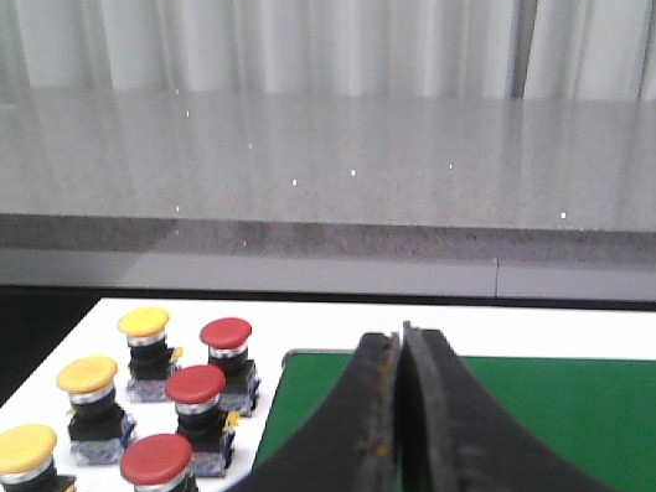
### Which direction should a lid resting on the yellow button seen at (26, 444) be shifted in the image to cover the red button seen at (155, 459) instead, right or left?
right

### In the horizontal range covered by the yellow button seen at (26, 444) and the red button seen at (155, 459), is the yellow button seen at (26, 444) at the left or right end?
left

